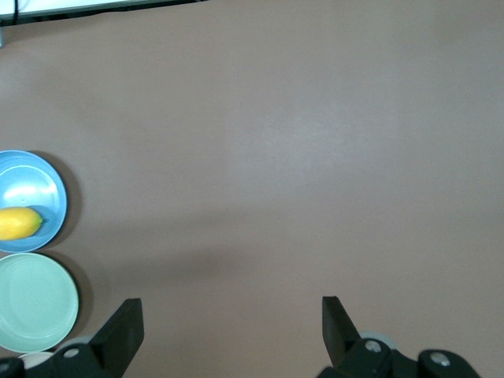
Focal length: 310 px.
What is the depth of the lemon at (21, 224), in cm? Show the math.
True size ≈ 5.6 cm
Edges: (21, 207), (21, 238)
Apparent size = 238 - 207 = 31 px
Depth = focal length * true size / apparent size = 310 * 5.6 / 31 = 56.0 cm
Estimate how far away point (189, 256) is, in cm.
60.9
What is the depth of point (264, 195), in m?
0.597
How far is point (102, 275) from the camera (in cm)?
61.4
